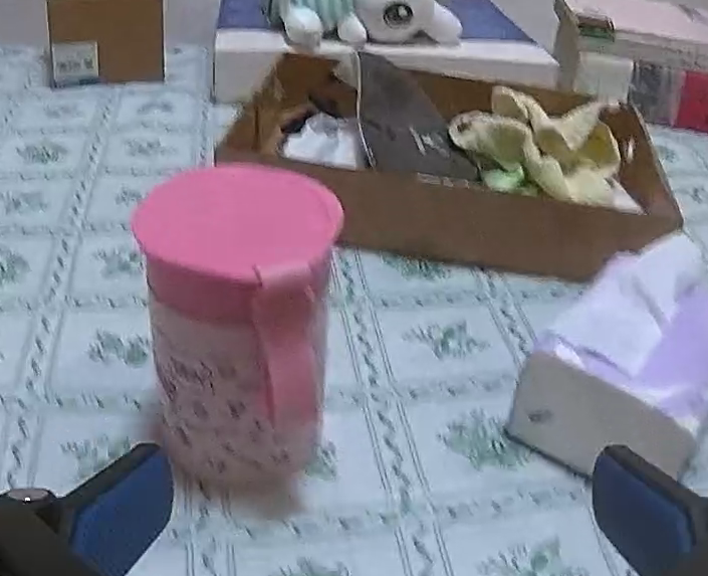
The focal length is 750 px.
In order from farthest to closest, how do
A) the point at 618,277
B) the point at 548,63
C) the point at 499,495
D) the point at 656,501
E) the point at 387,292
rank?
the point at 548,63
the point at 387,292
the point at 618,277
the point at 499,495
the point at 656,501

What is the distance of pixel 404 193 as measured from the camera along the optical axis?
506 millimetres

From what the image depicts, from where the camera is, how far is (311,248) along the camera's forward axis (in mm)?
306

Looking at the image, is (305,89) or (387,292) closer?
(387,292)

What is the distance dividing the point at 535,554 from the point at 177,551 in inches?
6.75

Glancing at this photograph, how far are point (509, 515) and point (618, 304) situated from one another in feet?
0.420

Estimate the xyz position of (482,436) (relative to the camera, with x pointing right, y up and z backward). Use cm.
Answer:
(7.0, -8.2, -40.3)

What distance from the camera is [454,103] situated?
0.682 meters

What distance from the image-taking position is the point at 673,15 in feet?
2.691

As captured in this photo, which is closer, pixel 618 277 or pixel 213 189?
pixel 213 189

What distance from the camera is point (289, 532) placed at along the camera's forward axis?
1.134 feet

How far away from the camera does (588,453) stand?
14.60 inches

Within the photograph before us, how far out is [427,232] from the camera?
20.58 inches

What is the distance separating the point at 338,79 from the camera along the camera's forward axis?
682mm

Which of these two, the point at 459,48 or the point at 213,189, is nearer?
the point at 213,189

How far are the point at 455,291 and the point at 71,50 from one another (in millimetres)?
476

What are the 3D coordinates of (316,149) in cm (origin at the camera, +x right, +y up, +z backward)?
(-2.7, 10.1, -54.0)

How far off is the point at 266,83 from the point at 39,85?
281 mm

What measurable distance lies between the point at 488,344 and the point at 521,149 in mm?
175

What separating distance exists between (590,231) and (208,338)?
0.301m

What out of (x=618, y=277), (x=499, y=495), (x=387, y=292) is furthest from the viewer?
(x=387, y=292)

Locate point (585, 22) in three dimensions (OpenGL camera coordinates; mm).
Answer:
(249, 286, -747)

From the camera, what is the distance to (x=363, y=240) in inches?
21.11
